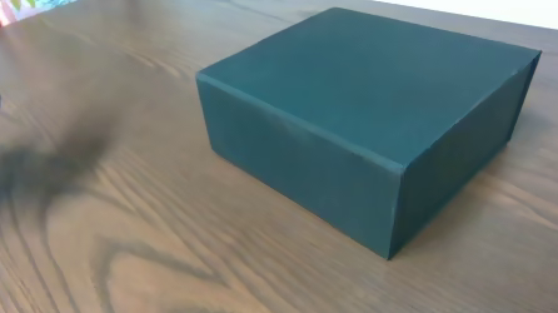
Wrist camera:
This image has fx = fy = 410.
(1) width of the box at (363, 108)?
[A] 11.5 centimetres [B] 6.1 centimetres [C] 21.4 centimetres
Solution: C
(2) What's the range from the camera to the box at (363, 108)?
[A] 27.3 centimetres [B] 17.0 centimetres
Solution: A
